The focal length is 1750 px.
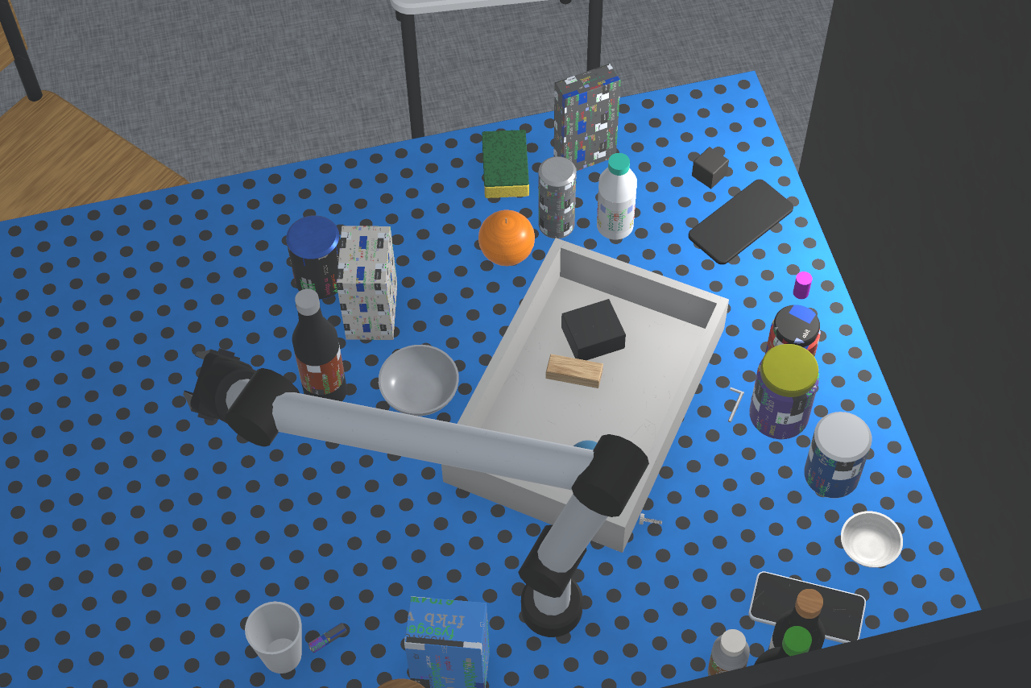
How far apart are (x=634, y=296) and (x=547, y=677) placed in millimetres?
576

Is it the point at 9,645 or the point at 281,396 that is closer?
the point at 281,396

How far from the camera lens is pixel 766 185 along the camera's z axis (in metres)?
2.591

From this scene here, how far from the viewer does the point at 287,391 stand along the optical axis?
194.9cm

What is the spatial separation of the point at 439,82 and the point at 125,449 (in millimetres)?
1737

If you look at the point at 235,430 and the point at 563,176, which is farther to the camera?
the point at 563,176

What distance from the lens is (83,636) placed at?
2232mm

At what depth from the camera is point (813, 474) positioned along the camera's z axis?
2299 millimetres

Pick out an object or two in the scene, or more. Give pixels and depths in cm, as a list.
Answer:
- can (556, 196): 246.3 cm
- jar (784, 391): 226.8 cm

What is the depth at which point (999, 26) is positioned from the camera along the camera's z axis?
2.090 meters

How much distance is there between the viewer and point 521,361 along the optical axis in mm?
2439

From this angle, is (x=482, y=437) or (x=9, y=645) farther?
(x=9, y=645)

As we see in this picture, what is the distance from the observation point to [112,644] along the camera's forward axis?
222.5cm

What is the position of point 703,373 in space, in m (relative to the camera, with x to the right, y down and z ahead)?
(0.261, 0.041, 2.426)

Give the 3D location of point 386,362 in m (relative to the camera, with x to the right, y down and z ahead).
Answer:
(-0.178, 0.025, 2.404)

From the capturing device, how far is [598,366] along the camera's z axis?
94.86 inches

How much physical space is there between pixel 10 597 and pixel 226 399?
0.484m

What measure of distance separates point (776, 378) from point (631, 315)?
281 mm
